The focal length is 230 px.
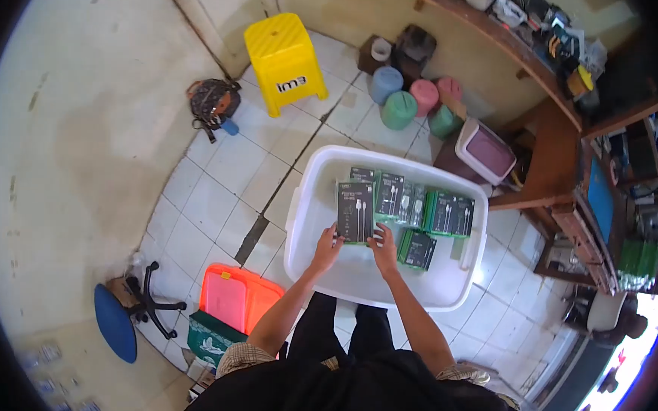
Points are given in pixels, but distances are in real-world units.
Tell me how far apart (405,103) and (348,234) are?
76.4 cm

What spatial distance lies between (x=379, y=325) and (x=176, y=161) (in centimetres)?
134.4

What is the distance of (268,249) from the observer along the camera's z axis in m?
1.153

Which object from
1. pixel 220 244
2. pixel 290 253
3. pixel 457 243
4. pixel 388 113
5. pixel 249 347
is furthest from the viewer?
pixel 220 244

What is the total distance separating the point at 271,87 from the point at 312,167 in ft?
1.668

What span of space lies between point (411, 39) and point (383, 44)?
0.576 ft

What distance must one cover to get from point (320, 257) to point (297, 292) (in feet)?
0.350

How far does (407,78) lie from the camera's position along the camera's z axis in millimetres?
985

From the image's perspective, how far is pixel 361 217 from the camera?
1.863 ft

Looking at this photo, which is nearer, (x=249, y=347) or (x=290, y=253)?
(x=249, y=347)

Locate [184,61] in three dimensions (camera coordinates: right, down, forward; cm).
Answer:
(-71.4, -69.1, 80.0)

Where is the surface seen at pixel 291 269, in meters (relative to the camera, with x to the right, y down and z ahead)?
(-0.129, 0.220, 0.769)

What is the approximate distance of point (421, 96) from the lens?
102.7 centimetres

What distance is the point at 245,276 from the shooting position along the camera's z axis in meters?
1.098

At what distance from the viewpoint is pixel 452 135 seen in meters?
1.034

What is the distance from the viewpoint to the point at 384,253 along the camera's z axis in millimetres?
508

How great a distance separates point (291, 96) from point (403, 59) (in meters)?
0.605

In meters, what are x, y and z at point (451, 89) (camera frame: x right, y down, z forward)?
(0.645, -0.600, 0.975)

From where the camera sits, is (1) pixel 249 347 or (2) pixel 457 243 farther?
(2) pixel 457 243

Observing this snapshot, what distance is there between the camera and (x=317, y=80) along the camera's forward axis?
3.428 ft

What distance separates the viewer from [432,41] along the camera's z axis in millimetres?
832

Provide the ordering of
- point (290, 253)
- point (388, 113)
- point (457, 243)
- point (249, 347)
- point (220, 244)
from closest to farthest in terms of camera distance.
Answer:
point (249, 347), point (290, 253), point (457, 243), point (388, 113), point (220, 244)
